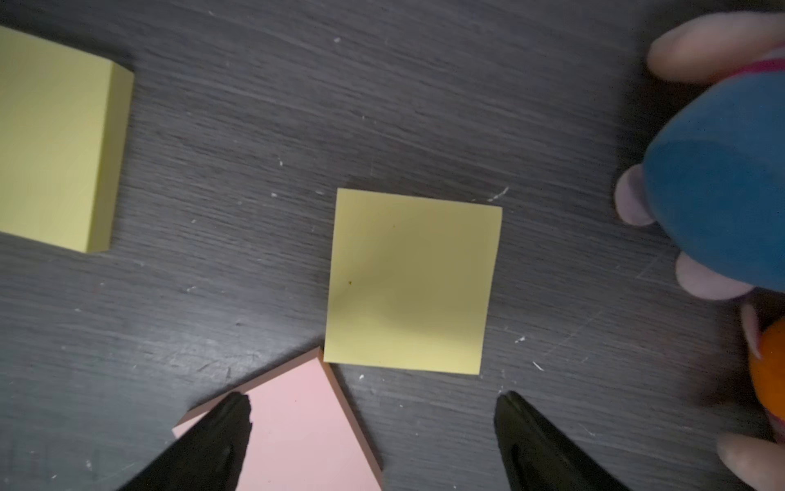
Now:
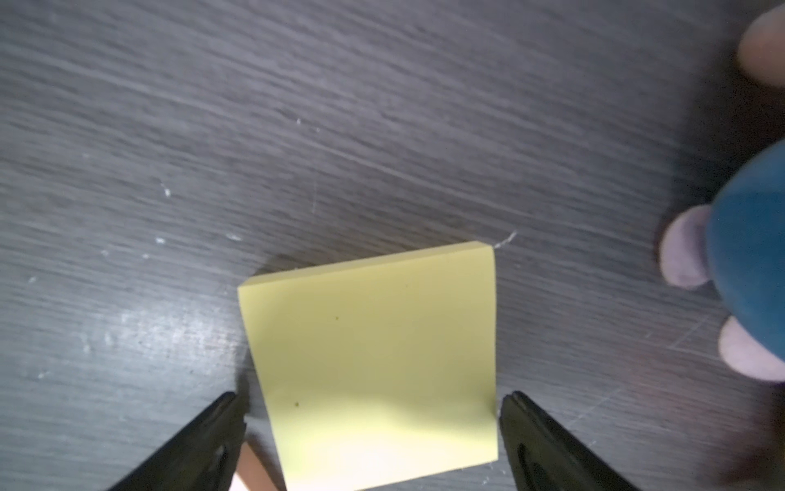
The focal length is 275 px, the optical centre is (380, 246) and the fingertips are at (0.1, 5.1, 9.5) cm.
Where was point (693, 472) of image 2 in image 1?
[676, 391]
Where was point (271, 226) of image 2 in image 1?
[344, 184]
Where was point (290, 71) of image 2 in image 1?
[358, 87]
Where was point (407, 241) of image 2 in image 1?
[433, 194]
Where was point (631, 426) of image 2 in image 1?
[616, 345]
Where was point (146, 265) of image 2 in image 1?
[263, 211]
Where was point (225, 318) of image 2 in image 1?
[309, 248]
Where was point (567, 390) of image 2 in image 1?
[558, 311]
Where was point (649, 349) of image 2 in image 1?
[620, 278]
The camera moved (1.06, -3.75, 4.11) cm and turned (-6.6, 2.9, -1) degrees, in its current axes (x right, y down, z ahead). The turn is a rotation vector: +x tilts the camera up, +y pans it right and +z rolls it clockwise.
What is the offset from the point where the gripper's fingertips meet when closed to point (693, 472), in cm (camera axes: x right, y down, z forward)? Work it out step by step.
Same point in image 1: (676, 391)
Lens distortion: small
With the camera's turn undone = (676, 391) rotated by (6.6, -2.9, 1) degrees = (632, 351)
Disparity in y = 351 − 472 = -121 px
Pixels from centre = 351 − 246 = 105 px
Depth = (focal length × move down − pixels from centre × move ahead) ÷ disparity = (275 × (-3.75) − 105 × 4.11) ÷ (-121) = (-1031.25 − 431.55) ÷ (-121) = -1462.8 ÷ (-121) = 12.1 cm
Right of the camera ≈ 13.8 cm
Down from the camera ≈ 9.3 cm
Offset = (right, down, depth) − fingertips = (13.8, 9.3, 12.1) − (0.1, 5.1, 9.5) = (13.7, 4.2, 2.6) cm
Between the fingers? no
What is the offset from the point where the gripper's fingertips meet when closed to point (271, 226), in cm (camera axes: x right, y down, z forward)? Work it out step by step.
Same point in image 1: (344, 184)
Lens distortion: small
With the camera's turn undone = (344, 184) rotated by (6.6, -2.9, 1) degrees = (330, 148)
Disparity in y = 148 − 226 = -78 px
Pixels from centre = 148 − 246 = -98 px
Depth = (focal length × move down − pixels from centre × move ahead) ÷ disparity = (275 × (-3.75) − (-98) × 4.11) ÷ (-78) = (-1031.25 − (-402.78)) ÷ (-78) = -628.47 ÷ (-78) = 8.1 cm
Right of the camera = (x − centre x) × depth ÷ focal length = (271 − 380) × 8.1 ÷ 275 = -3.2 cm
Down from the camera = (y − centre y) × depth ÷ focal length = (226 − 246) × 8.1 ÷ 275 = -0.6 cm
Offset = (right, down, depth) − fingertips = (-3.2, -0.6, 8.1) − (0.1, 5.1, 9.5) = (-3.3, -5.7, -1.4) cm
Between the fingers? no
